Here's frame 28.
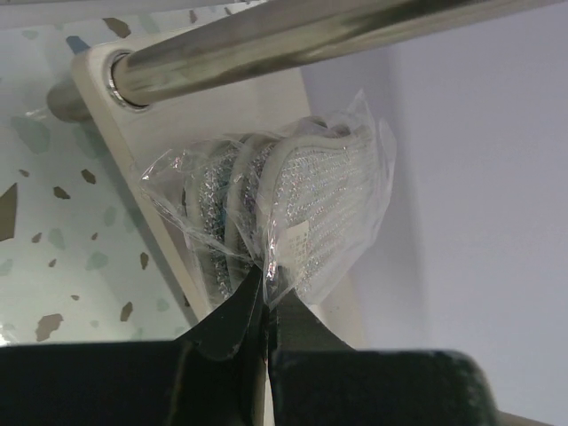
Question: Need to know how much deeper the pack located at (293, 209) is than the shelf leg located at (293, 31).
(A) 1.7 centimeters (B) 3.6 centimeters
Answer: B

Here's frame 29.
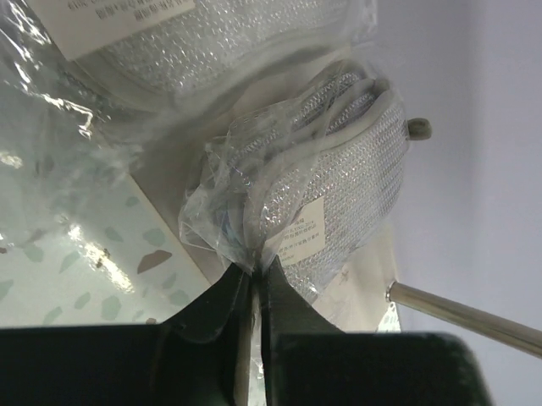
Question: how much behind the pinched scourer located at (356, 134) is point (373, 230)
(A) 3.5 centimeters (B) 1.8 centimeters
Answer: A

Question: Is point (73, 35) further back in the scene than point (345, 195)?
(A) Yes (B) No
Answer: B

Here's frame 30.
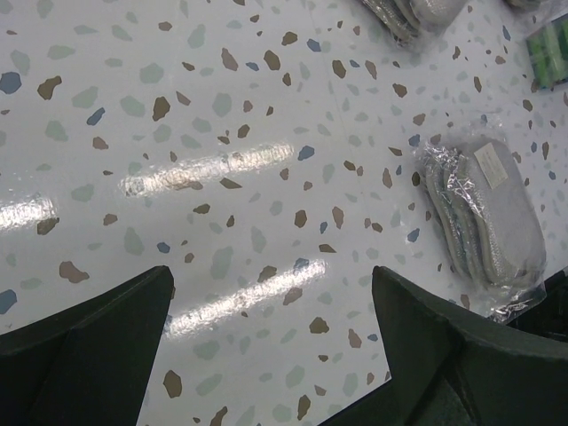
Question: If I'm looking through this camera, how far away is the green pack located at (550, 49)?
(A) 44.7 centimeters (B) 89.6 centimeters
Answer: A

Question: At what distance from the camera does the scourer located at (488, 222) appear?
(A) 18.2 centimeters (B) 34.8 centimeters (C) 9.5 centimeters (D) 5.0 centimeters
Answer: B

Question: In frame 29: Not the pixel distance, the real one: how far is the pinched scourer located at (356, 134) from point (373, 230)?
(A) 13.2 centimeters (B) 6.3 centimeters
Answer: B

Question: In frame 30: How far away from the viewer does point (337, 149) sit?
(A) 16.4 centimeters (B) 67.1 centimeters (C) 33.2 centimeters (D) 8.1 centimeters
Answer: C

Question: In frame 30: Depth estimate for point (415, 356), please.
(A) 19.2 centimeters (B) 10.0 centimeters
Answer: B

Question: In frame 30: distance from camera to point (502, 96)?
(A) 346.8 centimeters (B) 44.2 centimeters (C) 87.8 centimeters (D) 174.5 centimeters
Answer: B

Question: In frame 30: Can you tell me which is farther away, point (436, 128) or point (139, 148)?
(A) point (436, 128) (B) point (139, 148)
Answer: A

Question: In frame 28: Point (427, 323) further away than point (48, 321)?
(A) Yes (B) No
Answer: A

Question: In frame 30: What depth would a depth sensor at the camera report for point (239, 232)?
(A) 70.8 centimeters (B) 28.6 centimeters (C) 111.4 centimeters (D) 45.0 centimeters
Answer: B

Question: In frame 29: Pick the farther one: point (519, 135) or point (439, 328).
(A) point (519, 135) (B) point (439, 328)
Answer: B

